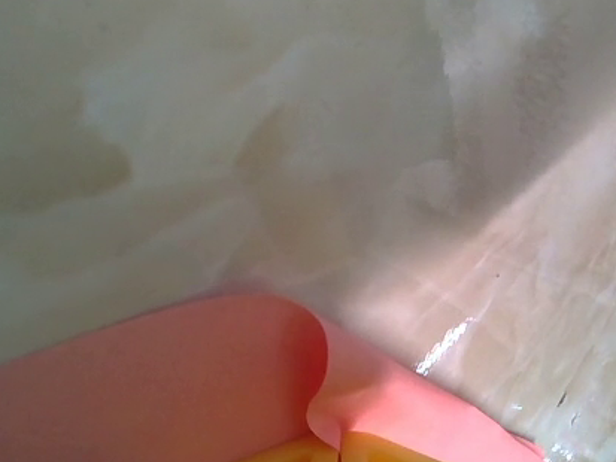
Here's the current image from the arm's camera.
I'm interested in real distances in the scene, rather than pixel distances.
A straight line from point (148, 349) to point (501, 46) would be 65 mm long.
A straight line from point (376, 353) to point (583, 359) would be 110 mm long.
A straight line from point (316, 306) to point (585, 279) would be 97 mm long.
